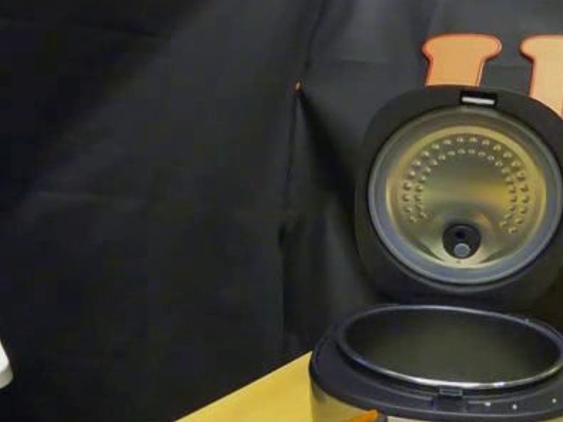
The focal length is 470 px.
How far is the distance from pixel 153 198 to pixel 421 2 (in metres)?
0.688

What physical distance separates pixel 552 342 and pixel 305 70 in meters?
0.823

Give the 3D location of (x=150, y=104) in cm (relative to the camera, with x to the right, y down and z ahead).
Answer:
(-28.1, -22.5, 86.1)

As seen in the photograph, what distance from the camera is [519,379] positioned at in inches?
9.48

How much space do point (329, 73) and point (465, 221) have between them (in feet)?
1.951

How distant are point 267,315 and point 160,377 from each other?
290 mm

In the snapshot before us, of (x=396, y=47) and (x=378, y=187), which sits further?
(x=396, y=47)

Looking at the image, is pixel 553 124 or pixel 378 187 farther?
pixel 378 187

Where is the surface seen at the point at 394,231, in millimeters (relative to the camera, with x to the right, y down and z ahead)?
(114, 24, 448)

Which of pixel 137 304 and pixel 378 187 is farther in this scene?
pixel 137 304

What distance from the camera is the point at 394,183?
1.425 feet

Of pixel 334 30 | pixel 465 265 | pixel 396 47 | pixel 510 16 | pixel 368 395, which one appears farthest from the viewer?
pixel 334 30

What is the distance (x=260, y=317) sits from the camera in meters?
0.968

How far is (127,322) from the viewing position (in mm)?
868

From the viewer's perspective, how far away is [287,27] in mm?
945

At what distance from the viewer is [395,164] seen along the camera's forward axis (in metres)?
0.425

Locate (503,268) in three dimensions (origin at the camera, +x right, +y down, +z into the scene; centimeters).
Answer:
(21.8, 6.6, 40.4)

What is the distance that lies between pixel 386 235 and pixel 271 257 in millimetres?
548

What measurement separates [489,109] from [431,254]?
7.07 inches

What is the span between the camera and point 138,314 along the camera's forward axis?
87.4 centimetres

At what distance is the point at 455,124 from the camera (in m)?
0.383

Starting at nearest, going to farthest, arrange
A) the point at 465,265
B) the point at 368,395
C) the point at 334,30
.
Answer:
the point at 368,395 < the point at 465,265 < the point at 334,30

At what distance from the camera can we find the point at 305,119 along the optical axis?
940mm
